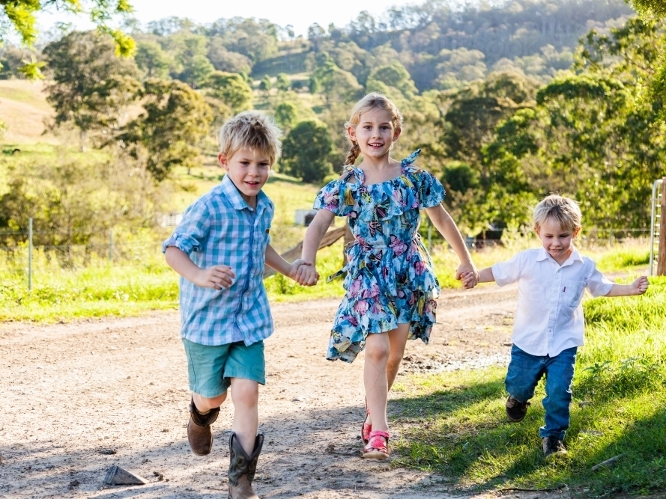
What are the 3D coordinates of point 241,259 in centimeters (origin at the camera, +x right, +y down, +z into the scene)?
(-44, 5, 398)

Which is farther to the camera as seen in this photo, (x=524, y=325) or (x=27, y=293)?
(x=27, y=293)

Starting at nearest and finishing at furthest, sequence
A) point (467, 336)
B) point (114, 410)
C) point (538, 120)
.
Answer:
point (114, 410) < point (467, 336) < point (538, 120)

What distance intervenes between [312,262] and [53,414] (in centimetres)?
238

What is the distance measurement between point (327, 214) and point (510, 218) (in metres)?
28.9

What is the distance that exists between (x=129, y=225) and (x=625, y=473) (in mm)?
25236

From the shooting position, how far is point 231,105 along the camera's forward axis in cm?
7398

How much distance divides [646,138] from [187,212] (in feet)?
94.9

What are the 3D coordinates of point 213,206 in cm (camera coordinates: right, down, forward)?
(-57, -21, 398)

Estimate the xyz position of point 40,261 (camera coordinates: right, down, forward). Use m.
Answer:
(-6.05, 0.25, 17.13)

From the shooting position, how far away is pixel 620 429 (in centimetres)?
460

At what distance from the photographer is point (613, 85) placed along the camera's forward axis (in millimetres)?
31878

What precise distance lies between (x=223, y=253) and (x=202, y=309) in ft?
0.94

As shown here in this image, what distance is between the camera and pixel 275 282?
1219 cm

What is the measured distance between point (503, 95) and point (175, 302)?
38.9m

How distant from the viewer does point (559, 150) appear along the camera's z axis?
32.0m

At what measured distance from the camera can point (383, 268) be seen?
4.69m

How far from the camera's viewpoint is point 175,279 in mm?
12564

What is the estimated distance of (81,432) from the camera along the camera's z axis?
5.14 m

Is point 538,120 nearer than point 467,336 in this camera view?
No

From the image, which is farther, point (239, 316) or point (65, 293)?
point (65, 293)

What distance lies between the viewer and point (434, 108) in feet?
226

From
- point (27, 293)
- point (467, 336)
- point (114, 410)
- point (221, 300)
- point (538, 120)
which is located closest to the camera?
point (221, 300)
